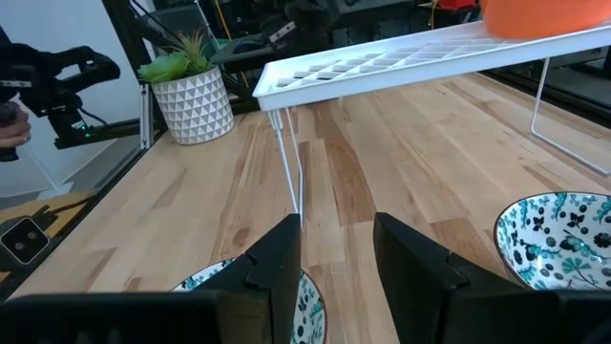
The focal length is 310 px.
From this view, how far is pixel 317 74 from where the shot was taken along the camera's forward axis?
1.027 ft

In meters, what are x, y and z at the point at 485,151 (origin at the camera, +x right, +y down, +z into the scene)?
(0.231, -0.027, 0.404)

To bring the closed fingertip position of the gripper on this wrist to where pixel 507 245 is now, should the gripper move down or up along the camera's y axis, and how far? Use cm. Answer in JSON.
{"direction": "down", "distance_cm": 3.3}

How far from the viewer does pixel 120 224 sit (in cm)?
41.3

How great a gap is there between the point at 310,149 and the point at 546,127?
1.113 feet

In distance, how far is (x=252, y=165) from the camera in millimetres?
491

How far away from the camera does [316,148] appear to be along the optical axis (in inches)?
19.83

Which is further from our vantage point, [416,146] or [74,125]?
[74,125]

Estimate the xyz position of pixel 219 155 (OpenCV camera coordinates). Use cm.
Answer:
(-16.4, -3.0, 55.2)

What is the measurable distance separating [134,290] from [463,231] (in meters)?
0.33

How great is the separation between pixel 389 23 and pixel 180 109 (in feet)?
2.87

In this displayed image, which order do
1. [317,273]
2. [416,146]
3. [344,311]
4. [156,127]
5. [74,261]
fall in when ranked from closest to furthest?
[344,311] → [317,273] → [74,261] → [416,146] → [156,127]

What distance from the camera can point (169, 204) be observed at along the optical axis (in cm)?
43.3

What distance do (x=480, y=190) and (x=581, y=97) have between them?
280mm

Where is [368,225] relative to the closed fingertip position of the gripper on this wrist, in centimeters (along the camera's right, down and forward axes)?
(5.0, 3.8, 21.4)

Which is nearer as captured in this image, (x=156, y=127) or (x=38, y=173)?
(x=156, y=127)

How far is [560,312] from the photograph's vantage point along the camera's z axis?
0.114ft

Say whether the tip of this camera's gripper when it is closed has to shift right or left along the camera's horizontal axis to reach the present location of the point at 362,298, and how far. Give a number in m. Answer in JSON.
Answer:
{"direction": "right", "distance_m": 0.032}

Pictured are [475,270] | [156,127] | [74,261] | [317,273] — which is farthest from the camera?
[156,127]

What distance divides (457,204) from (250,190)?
0.26 m

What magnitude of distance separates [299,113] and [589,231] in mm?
526

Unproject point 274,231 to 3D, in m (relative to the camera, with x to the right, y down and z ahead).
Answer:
(-0.010, 0.017, 0.088)

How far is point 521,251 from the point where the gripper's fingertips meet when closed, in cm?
19.5

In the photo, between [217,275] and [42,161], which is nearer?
[217,275]

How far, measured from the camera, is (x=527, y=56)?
246mm

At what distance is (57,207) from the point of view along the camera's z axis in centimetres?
43.2

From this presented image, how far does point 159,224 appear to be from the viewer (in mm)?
397
